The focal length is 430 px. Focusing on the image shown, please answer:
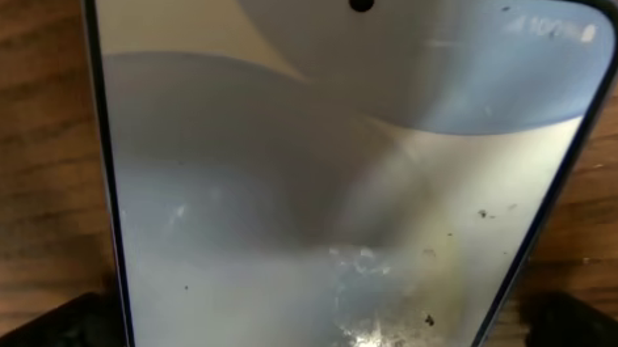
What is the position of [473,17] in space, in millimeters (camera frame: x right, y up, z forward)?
(24, 23, 62)

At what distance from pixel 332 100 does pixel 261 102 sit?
0.037 feet

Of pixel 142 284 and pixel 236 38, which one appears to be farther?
pixel 142 284

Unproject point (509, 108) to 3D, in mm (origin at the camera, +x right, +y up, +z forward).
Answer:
(32, 11, 68)

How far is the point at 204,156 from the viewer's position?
7.3 cm

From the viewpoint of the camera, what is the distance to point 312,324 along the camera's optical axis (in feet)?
0.306

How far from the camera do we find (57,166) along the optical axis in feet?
0.261

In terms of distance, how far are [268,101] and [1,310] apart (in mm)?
86

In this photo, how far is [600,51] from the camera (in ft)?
0.210

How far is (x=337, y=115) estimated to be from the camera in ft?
0.227

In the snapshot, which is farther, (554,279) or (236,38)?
(554,279)

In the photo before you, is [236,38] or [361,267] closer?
[236,38]

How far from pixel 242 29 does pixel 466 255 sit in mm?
59

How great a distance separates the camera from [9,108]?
0.074 m

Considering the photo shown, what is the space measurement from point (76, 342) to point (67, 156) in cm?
3.7

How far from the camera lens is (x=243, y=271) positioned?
8.6cm

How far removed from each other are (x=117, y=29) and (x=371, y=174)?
0.047 meters

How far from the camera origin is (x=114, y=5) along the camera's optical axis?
6.2 centimetres

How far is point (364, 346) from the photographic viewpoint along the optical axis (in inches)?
3.82

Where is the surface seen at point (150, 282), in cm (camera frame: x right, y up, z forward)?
(-3.3, -2.3, 8.9)
